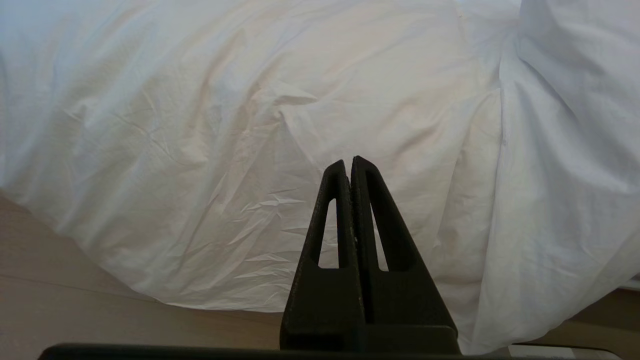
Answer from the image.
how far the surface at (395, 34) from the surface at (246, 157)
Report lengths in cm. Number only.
28.2
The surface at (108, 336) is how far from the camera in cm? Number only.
80.1
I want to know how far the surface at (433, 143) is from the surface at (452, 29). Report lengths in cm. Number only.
24.3
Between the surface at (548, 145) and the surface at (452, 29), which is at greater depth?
surface at (452, 29)
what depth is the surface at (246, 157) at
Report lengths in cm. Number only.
44.1
